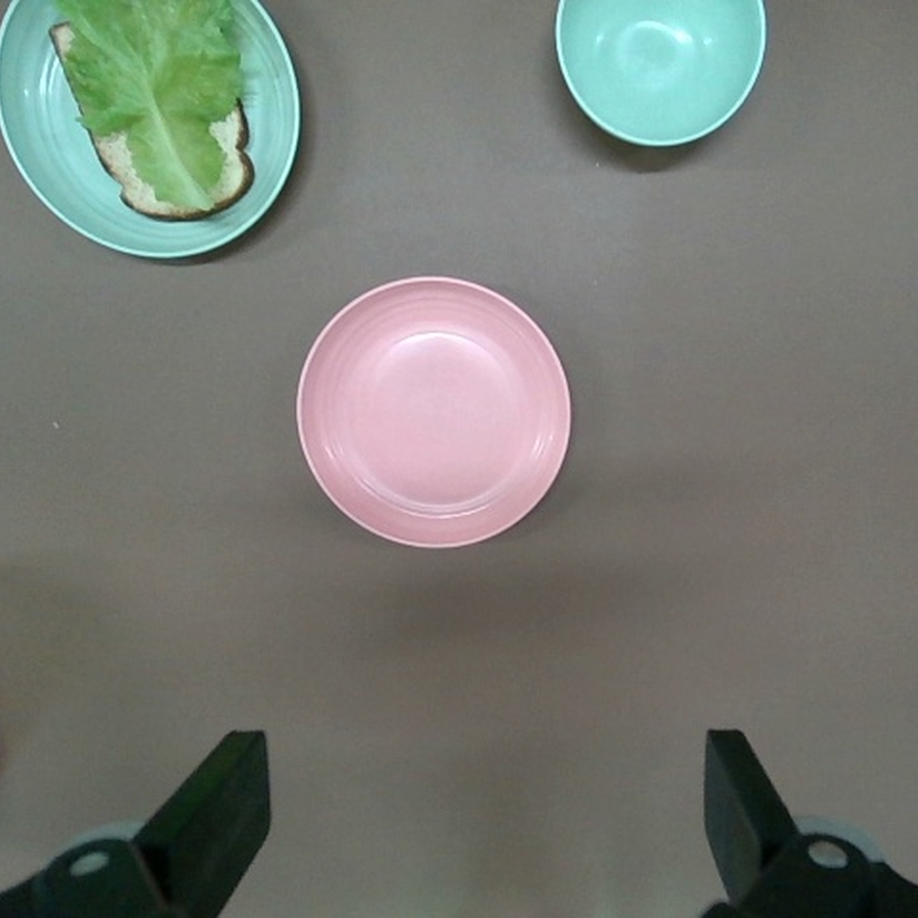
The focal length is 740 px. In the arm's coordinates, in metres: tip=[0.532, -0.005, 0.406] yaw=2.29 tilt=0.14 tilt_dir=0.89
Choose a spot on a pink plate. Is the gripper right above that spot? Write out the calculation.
Pink plate: pixel (435, 415)
Spot straight below the gripper: (508, 431)
Error right in the image ≈ -0.056 m
Error up in the image ≈ 0.013 m
Image right, in the arm's axes = (cos(yaw), sin(yaw)) = (cos(2.29), sin(2.29)) = (-0.659, 0.752)
Image up, in the arm's axes = (-sin(yaw), cos(yaw)) = (-0.752, -0.659)
Move = error right × image right + error up × image up = -0.056 × (-0.659, 0.752) + 0.013 × (-0.752, -0.659) = (0.027, -0.051) m
New position = tip + move = (0.532, -0.005) + (0.027, -0.051) = (0.559, -0.056) m
Length of the move = √(0.027² + (-0.051)²) = 0.058 m
Lined up (within 0.02 m)? 0.058 ≥ 0.02, so no
